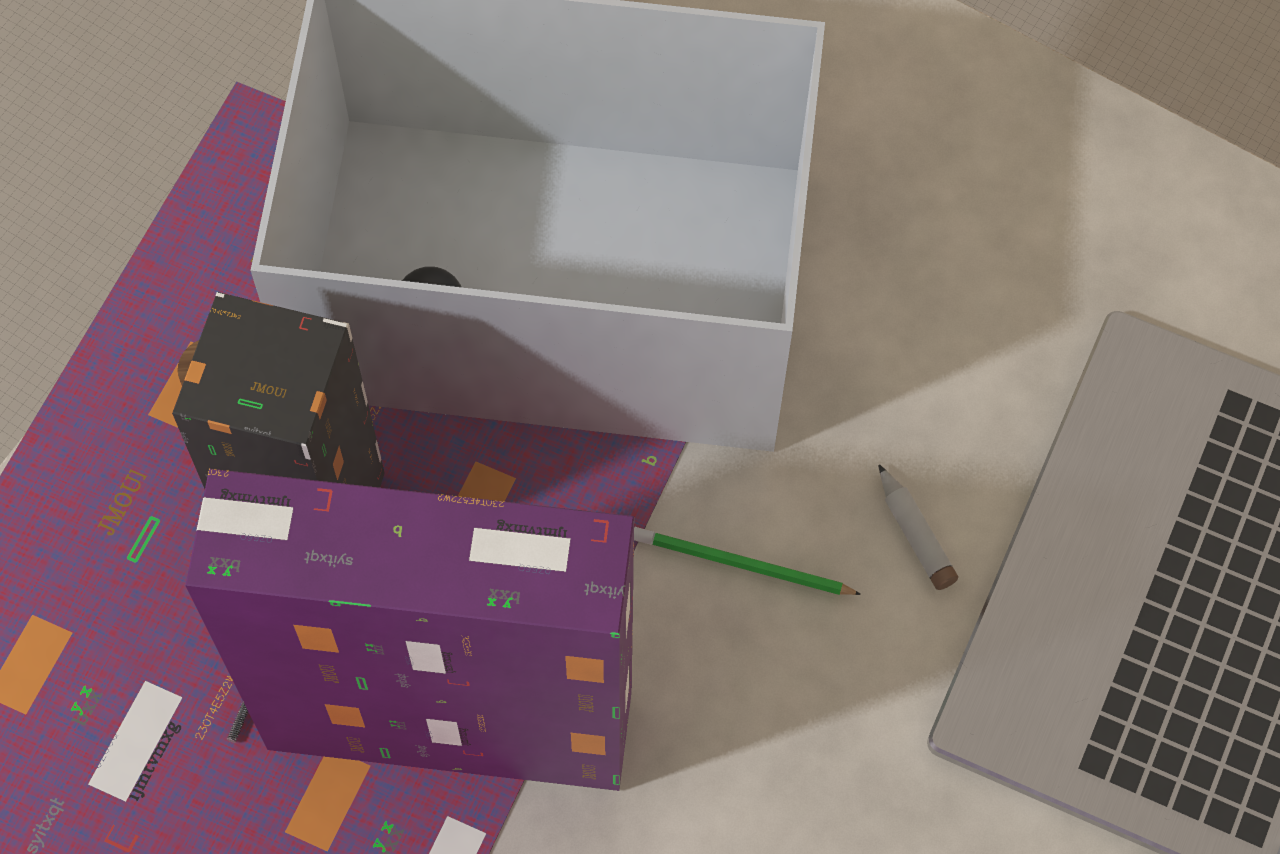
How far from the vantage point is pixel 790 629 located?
1.42 m

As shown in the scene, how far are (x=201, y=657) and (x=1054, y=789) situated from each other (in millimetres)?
502

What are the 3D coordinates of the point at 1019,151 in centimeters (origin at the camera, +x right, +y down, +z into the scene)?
(24.6, -17.9, 154.5)

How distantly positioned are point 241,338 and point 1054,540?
1.647 ft

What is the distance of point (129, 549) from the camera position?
4.689ft

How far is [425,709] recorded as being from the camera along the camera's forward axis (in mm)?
1264

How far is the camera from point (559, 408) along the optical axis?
1437 mm

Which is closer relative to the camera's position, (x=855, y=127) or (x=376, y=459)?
(x=376, y=459)

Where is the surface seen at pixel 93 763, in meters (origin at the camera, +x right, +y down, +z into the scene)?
(-0.316, 0.194, 1.377)

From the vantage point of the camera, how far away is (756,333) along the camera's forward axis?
1.31 metres

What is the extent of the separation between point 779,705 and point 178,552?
37.0 centimetres

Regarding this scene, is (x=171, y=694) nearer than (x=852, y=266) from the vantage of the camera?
Yes

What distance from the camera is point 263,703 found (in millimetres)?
1290

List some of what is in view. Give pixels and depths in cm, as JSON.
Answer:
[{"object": "pencil", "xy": [742, 562], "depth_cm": 142.1}]

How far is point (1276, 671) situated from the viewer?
139.3 cm

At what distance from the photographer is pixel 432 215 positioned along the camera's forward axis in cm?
151.7

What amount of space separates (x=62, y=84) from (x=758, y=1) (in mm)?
1189

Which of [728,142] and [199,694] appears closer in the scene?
[199,694]
